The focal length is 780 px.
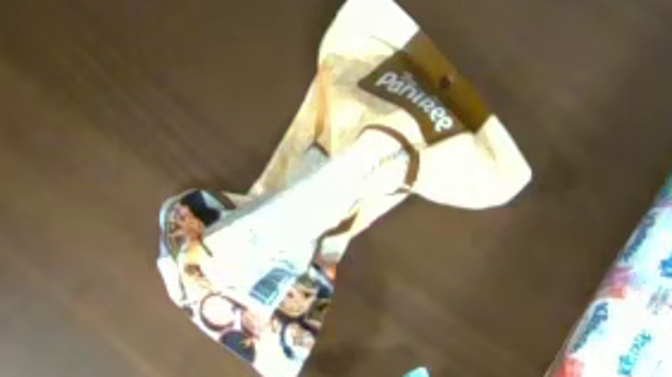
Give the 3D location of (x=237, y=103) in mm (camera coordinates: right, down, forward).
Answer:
(-65, -55, 496)

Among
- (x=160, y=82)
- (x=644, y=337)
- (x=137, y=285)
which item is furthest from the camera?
(x=160, y=82)

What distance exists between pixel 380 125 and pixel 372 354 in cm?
12.7

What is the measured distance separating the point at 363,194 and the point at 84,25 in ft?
0.771

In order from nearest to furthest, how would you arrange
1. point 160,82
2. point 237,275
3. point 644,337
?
point 644,337, point 237,275, point 160,82

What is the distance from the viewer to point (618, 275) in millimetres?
398

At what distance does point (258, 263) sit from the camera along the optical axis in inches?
16.62

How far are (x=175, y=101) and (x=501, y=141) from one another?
20.3 cm

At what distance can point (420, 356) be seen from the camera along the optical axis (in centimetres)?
44.2

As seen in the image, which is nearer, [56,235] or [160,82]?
[56,235]

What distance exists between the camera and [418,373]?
1.388 feet

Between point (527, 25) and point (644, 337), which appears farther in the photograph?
point (527, 25)

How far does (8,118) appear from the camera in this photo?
1.618 feet

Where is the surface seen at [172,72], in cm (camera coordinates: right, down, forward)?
(-10.9, -7.7, 50.4)

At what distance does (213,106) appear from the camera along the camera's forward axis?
49.5 centimetres

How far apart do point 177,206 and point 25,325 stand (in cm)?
11.7

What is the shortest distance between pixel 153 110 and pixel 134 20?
7.3cm

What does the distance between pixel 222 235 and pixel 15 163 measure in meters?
0.164

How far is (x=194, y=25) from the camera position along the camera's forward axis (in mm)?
517

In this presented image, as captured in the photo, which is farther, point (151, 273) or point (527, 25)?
point (527, 25)

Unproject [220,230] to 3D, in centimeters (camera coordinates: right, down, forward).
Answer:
(-6.5, 2.3, 42.6)

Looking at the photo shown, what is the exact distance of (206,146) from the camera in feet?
1.592

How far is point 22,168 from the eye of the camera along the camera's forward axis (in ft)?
1.576
